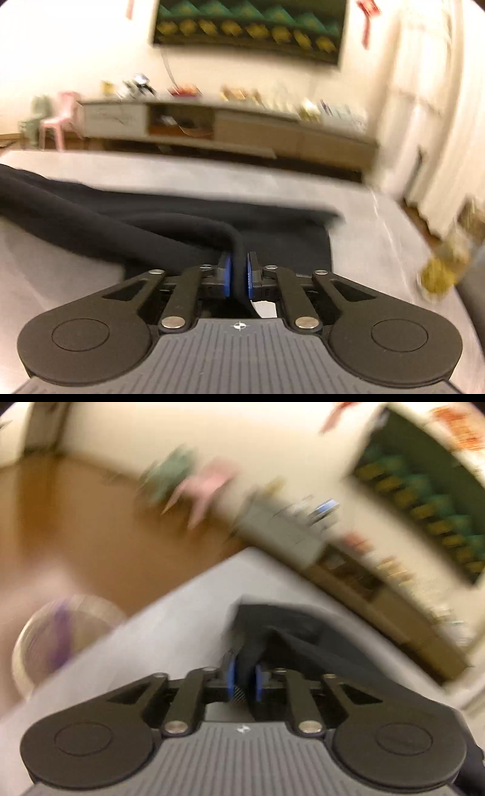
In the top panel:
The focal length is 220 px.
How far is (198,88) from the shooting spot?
155.1cm

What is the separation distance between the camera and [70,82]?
147.9 centimetres

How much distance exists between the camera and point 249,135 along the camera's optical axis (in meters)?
1.395

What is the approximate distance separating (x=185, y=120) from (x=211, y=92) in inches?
11.38

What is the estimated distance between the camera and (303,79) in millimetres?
1485

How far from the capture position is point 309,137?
1.379 metres

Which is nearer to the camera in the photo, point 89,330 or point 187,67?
point 89,330

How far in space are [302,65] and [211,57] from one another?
26.51 inches

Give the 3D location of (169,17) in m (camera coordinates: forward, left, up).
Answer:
(1.151, 0.470, 1.313)

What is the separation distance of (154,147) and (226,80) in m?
0.738

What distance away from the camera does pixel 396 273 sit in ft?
1.033

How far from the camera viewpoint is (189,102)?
1.349 meters

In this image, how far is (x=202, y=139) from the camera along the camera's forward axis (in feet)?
4.691

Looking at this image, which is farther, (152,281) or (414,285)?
(414,285)

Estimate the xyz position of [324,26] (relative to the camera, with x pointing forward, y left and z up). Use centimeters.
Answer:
(115.4, -61.1, 125.7)

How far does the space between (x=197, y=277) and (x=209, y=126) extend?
1593 mm

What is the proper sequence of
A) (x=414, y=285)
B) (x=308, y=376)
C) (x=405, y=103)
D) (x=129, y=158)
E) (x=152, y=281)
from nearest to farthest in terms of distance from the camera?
1. (x=308, y=376)
2. (x=152, y=281)
3. (x=414, y=285)
4. (x=129, y=158)
5. (x=405, y=103)

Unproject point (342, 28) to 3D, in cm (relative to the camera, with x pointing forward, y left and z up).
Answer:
(114.6, -75.2, 126.7)

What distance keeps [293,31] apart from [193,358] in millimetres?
1734

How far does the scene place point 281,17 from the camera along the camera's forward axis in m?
1.145

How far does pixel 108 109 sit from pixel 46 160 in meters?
1.066

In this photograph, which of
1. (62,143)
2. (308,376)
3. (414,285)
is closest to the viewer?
(308,376)

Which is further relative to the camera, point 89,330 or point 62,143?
point 62,143
